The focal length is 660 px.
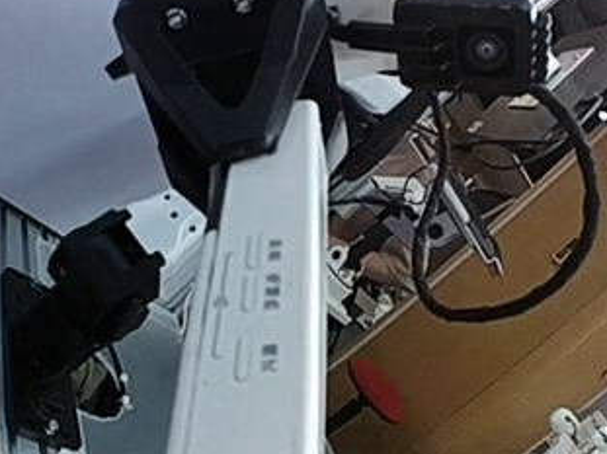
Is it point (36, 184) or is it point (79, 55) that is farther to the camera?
point (36, 184)

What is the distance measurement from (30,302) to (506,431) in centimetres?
270.6

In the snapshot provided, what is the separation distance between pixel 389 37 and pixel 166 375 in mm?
576

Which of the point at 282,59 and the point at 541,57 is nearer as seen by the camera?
the point at 282,59

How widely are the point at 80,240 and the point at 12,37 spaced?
0.239m

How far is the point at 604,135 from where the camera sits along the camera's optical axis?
2926mm

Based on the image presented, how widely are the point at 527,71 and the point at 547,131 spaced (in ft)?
1.636

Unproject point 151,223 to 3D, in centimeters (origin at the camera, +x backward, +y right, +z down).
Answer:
(-51.5, -12.2, -0.4)

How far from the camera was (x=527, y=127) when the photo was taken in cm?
72.3

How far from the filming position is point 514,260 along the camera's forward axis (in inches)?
113.30

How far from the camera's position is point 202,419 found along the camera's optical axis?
0.332ft

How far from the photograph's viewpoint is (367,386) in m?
2.768

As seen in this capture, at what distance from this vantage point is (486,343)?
9.190 feet

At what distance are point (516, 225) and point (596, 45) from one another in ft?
7.667

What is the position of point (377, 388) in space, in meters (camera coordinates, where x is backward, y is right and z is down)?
(-2.804, 0.332, 0.702)

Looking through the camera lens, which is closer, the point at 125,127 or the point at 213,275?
the point at 213,275

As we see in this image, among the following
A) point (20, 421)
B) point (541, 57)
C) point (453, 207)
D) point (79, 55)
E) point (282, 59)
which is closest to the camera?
point (282, 59)

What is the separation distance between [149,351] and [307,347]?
643mm

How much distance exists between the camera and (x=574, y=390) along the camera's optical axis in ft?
9.350

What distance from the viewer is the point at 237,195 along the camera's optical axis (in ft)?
0.479

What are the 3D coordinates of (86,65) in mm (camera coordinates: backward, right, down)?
(-621, -214, -165)

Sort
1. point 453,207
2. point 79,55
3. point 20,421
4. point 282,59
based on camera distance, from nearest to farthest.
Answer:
point 282,59 < point 20,421 < point 79,55 < point 453,207

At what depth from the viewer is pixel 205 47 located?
0.195 meters
